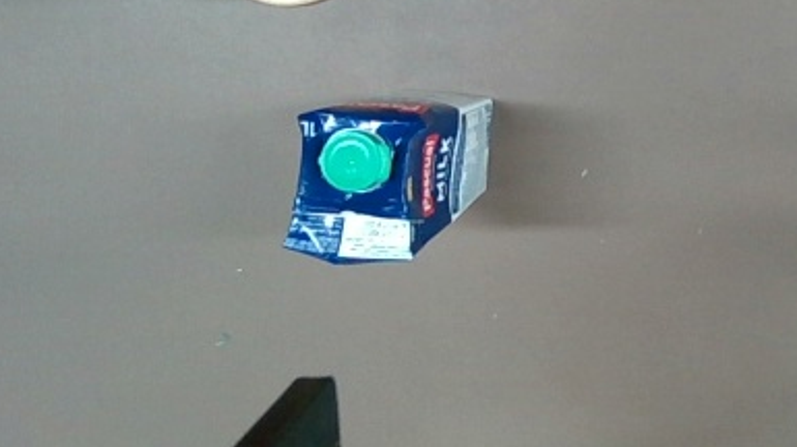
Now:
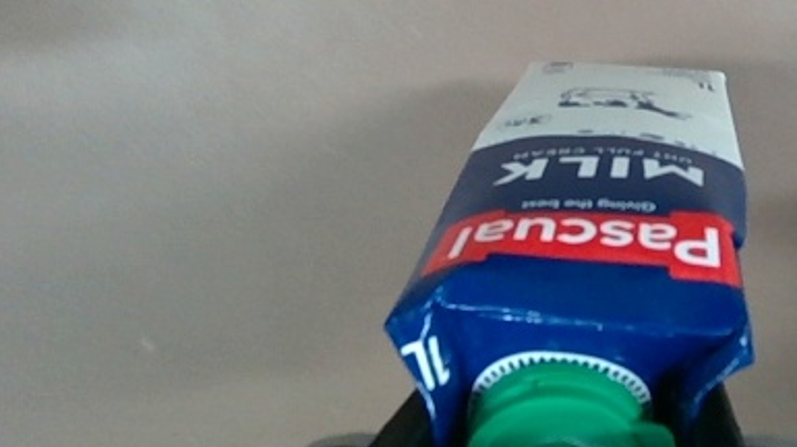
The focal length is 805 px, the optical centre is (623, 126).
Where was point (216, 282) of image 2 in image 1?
[633, 133]
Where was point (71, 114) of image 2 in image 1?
[558, 14]
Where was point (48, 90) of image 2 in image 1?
out of view
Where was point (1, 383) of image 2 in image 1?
[488, 187]
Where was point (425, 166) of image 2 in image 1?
[778, 68]
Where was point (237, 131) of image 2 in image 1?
[660, 34]
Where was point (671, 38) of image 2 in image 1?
out of view
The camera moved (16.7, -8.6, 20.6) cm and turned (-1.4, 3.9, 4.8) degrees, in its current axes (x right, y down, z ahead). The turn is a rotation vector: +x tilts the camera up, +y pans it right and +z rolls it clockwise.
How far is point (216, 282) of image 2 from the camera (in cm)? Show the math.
Match in image 1: (633, 133)
Lens distortion: small
With the camera's turn undone = (633, 133) rotated by (1.4, -3.9, -4.8) degrees = (578, 115)
Disparity in x = 578 - 216 = 362 px
Pixels from centre = 578 - 623 = -45 px
Depth = (focal length * move right - pixels from centre * move ahead) / disparity = (805 * 16.7 - (-45) * 20.6) / 362 = (13443.5 - (-927)) / 362 = 14370.5 / 362 = 39.7 cm
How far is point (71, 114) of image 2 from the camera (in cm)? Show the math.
Match in image 1: (558, 14)
Lens distortion: small
With the camera's turn undone = (558, 14) rotated by (1.4, -3.9, -4.8) degrees = (492, 1)
Disparity in x = 492 - 71 = 421 px
Pixels from centre = 492 - 623 = -131 px
Depth = (focal length * move right - pixels from centre * move ahead) / disparity = (805 * 16.7 - (-131) * 20.6) / 421 = (13443.5 - (-2698.6)) / 421 = 16142.1 / 421 = 38.3 cm
